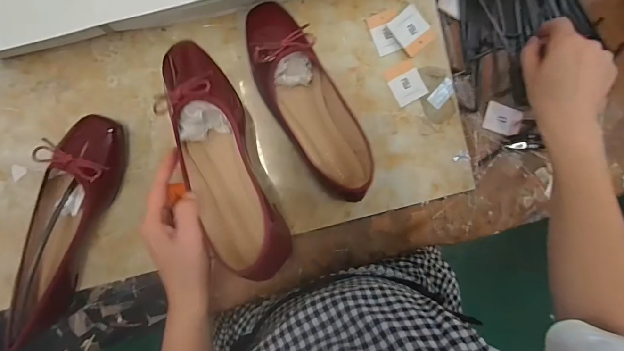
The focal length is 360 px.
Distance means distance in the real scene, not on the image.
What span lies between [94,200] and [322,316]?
0.285m

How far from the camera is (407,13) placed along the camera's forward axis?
17.77 inches

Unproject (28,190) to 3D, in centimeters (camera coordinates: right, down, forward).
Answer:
(-34.2, 1.8, 43.0)

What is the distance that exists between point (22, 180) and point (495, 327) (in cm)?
115.2

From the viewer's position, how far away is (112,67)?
0.430m

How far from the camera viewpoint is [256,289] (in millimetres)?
464

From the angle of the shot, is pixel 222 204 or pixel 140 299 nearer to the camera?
pixel 222 204

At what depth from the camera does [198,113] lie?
0.354 m

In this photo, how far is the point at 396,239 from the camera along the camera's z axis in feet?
1.534

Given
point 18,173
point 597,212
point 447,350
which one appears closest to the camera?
point 447,350

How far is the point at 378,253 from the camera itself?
47.0 centimetres

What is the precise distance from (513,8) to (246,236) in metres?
0.449

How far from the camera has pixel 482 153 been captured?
47.6cm

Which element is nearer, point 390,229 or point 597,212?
point 597,212

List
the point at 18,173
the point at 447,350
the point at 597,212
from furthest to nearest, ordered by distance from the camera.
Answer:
the point at 18,173 → the point at 597,212 → the point at 447,350

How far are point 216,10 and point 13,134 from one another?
11.24 inches

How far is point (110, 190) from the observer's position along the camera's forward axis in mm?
421

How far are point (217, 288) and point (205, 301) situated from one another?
0.362 feet

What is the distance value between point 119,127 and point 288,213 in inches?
8.77

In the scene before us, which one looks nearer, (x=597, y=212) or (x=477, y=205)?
(x=597, y=212)

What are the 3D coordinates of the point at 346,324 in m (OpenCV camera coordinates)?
(0.031, 0.134, 0.321)

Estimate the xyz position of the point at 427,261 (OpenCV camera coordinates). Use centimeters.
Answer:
(16.7, 12.3, 51.5)

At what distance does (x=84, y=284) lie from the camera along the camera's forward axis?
44.0 centimetres
